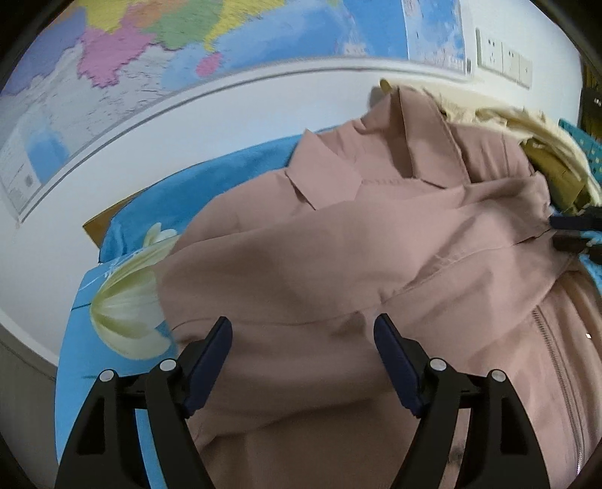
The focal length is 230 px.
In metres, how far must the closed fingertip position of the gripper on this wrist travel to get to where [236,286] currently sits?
0.04

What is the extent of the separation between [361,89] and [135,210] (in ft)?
1.20

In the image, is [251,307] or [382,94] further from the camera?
[382,94]

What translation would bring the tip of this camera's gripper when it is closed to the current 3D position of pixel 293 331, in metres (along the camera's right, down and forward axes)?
(-0.004, 0.001, -0.015)

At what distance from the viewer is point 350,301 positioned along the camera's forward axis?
0.12 meters

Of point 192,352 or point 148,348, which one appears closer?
point 192,352

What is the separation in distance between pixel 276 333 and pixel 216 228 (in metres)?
0.11

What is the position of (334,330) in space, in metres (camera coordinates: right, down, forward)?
(0.017, 0.036, 0.116)

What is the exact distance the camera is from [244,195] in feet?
0.70

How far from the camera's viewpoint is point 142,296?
19.0 centimetres

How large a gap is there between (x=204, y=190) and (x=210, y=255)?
18.6 cm

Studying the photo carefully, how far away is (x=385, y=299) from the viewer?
124mm

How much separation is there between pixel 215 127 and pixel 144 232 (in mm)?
192

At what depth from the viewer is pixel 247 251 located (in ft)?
0.46

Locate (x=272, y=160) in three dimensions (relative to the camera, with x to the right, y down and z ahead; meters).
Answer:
(-0.038, -0.132, 0.283)

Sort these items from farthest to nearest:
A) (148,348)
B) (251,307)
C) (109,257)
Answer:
(109,257)
(148,348)
(251,307)

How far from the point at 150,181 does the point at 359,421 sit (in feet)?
1.18

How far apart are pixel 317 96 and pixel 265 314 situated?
0.28 meters

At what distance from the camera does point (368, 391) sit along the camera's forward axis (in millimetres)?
95

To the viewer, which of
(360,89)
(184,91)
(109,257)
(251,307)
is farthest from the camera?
(109,257)

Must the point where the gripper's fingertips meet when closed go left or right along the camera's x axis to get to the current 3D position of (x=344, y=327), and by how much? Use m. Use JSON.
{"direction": "right", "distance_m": 0.023}

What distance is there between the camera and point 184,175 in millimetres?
270

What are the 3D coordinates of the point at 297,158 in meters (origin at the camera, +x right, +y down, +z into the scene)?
(-0.004, -0.107, 0.225)

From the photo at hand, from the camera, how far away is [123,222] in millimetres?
279

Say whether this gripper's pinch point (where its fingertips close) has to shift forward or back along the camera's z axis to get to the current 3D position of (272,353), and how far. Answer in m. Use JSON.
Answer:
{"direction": "back", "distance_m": 0.022}

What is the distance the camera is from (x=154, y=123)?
215mm

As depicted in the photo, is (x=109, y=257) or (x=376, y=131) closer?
(x=376, y=131)
